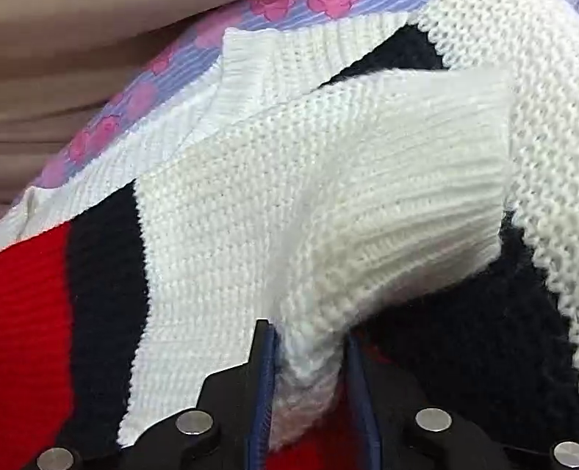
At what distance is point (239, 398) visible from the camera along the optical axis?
9.1cm

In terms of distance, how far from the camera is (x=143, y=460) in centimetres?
6.8

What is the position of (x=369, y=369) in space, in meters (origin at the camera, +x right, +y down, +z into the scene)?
(0.017, 0.029, 0.095)

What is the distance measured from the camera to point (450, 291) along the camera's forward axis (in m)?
0.119

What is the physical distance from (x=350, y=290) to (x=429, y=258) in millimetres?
22

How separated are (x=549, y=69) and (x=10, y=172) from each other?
0.426 metres

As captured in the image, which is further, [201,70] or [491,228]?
[201,70]

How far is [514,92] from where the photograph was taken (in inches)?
4.75

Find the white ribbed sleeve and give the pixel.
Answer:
(339,200)

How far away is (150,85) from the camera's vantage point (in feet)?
0.979

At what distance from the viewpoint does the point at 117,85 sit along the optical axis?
0.318 meters

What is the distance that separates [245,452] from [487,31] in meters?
0.145

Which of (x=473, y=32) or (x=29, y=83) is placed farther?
(x=29, y=83)

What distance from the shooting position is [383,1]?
23.4 cm

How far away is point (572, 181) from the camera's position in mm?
104

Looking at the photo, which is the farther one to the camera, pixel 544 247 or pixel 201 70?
pixel 201 70

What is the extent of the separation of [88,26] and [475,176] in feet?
0.888

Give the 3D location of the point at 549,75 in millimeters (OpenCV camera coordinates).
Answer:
(79, -48, 116)
